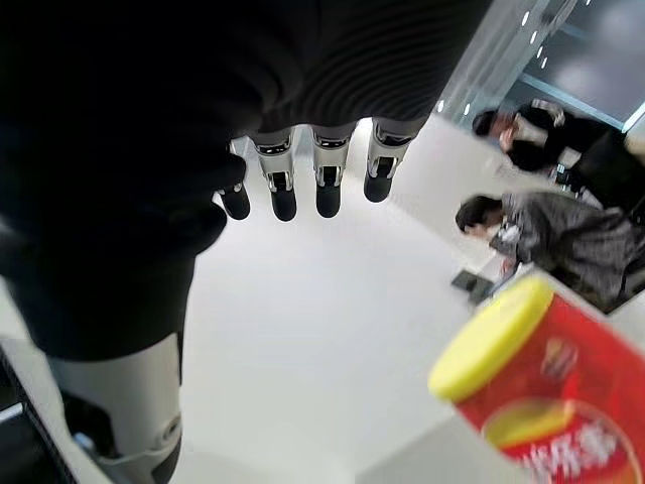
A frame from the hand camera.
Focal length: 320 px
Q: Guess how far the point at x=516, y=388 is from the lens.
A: 0.143 m
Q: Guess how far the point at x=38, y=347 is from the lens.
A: 0.054 m
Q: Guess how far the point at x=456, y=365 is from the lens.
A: 0.160 m
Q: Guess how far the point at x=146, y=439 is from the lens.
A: 0.065 m
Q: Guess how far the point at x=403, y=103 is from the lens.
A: 0.074 m
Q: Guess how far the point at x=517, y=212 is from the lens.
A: 1.587 m
